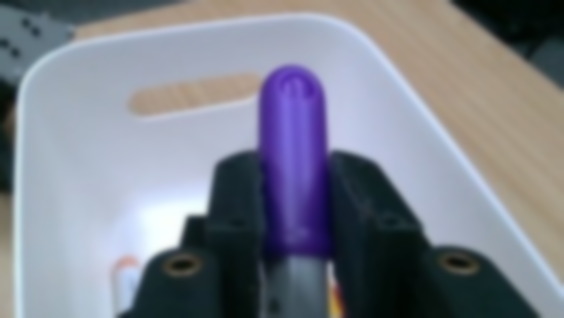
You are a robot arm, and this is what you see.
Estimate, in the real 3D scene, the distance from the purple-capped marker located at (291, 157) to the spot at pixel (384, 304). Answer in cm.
~3.4cm
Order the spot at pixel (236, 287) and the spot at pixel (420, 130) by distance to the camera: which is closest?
the spot at pixel (236, 287)
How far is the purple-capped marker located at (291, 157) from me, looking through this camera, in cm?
~9.5cm
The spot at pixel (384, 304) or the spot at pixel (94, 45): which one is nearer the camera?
the spot at pixel (384, 304)
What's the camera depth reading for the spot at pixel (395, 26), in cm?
~52.4cm
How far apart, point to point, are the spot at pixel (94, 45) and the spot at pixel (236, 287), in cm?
~18.9cm
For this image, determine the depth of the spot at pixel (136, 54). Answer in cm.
~23.7cm
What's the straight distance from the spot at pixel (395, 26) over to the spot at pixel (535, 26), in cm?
~136.3cm
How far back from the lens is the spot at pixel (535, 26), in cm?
~162.5cm
